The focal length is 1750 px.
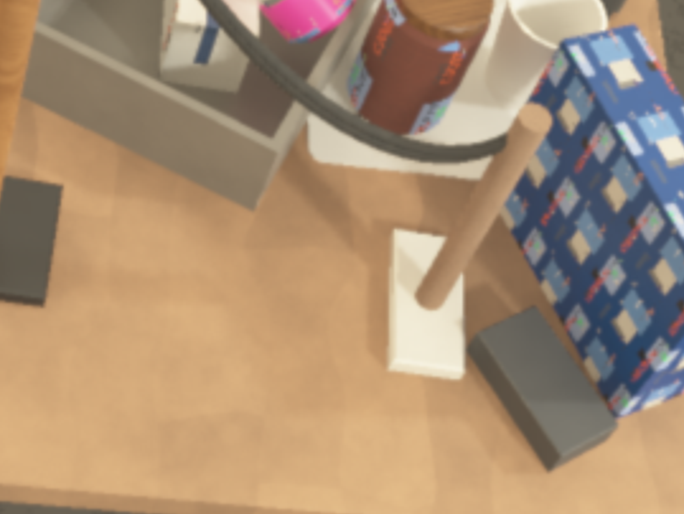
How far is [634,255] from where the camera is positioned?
46.19 inches

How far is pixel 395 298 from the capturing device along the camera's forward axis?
1236 millimetres

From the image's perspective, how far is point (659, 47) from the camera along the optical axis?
57.41 inches

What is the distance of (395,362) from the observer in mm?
1210

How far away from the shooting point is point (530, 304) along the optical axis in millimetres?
1281

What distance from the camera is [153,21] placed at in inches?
52.09

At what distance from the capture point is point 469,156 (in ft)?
3.589

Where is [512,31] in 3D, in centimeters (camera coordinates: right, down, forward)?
(12.8, -17.0, 130.8)

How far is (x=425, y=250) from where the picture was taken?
49.76 inches

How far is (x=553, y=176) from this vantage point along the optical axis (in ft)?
4.064
